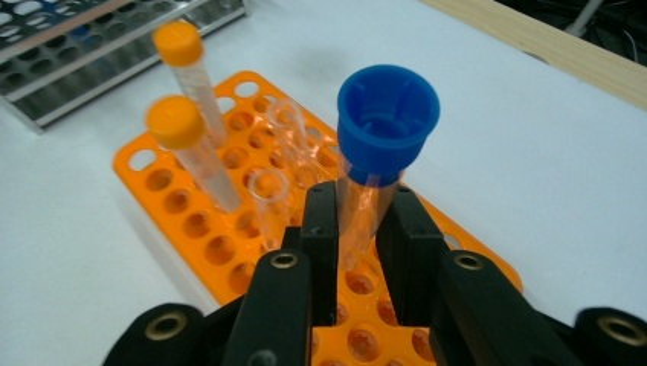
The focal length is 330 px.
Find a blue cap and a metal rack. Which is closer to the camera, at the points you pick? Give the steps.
Blue cap: at (386, 101), depth ≈ 6.1 cm
Metal rack: at (75, 43), depth ≈ 29.1 cm
Depths: 6.1 < 29.1
Closer: blue cap
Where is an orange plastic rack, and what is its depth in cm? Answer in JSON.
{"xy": [214, 238], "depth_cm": 19.0}
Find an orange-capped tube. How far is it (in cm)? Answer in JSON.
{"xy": [176, 35], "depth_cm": 15.3}
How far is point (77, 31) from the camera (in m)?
0.30
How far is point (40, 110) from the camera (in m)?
0.29
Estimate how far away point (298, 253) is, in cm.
7.0
